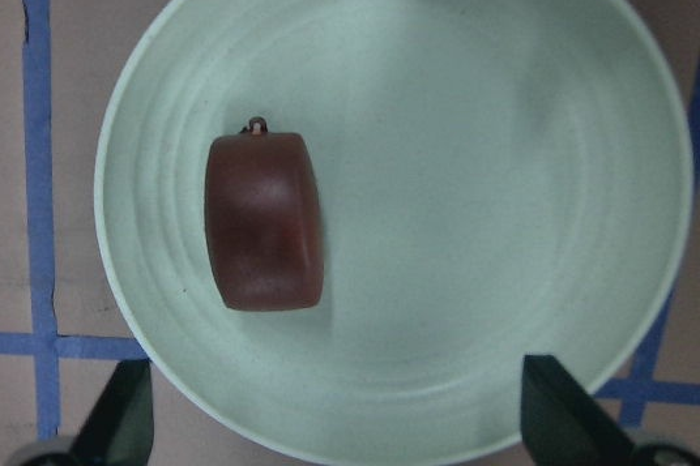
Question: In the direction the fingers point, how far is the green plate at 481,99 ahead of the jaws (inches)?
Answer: 2.4in from the fingertips.

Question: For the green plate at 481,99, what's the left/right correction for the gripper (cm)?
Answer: Should be 5.7cm right.

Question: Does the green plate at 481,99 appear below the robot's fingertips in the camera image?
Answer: No.

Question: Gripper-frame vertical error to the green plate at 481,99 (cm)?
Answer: It's 7.1cm up.

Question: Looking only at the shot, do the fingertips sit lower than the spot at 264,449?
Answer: No.

